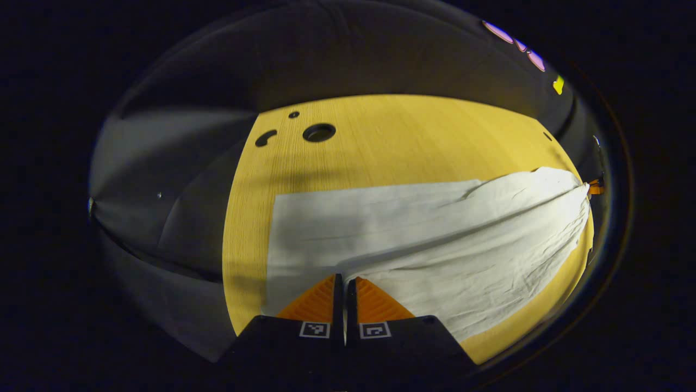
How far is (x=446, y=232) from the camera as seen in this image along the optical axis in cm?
15.8

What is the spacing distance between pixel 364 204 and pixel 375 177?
0.144 feet

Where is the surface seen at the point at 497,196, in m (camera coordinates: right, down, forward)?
(0.207, -0.003, 0.174)

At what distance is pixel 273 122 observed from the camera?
28.6 cm

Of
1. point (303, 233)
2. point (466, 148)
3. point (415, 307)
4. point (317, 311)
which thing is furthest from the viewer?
point (466, 148)

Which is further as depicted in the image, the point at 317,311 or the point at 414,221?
the point at 414,221

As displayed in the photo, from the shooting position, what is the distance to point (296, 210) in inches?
7.13

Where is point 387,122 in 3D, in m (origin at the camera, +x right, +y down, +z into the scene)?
(0.069, -0.148, 0.268)

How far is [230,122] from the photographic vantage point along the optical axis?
0.274 meters

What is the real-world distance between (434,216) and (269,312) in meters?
0.201

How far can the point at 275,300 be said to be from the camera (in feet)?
0.420

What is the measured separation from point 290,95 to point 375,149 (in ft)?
0.743

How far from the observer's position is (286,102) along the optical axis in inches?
11.69

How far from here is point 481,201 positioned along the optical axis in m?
0.173

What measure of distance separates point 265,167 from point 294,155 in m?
0.046

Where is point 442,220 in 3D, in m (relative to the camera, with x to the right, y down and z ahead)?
(0.102, 0.026, 0.166)

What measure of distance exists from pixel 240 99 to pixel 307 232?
0.319 meters

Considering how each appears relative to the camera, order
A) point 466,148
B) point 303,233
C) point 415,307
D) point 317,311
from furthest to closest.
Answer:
1. point 466,148
2. point 303,233
3. point 415,307
4. point 317,311

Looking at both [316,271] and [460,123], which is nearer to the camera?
[316,271]

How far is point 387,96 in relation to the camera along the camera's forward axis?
326mm

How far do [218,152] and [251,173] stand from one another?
0.650 feet

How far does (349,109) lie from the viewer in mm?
296

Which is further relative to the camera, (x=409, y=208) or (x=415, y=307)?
(x=409, y=208)
